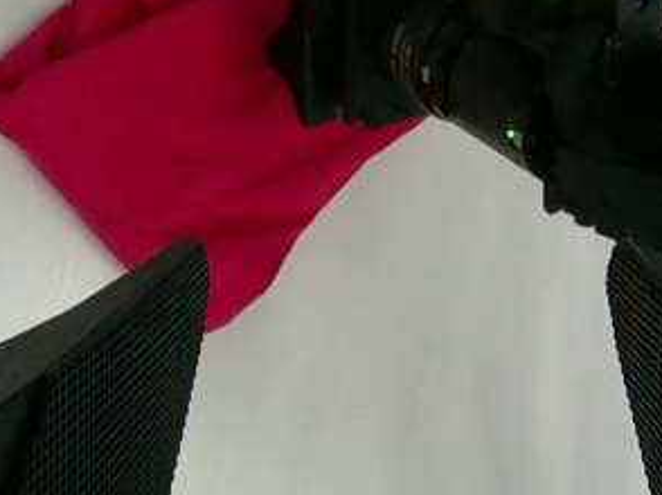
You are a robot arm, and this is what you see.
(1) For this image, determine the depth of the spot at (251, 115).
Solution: roughly 48.0 centimetres
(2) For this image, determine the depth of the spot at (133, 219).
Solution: roughly 44.2 centimetres
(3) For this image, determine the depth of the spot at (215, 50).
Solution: roughly 46.4 centimetres
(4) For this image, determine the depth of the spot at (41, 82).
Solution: roughly 41.1 centimetres
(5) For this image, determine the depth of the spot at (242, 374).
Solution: roughly 50.8 centimetres
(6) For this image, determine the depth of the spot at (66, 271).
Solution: roughly 44.4 centimetres
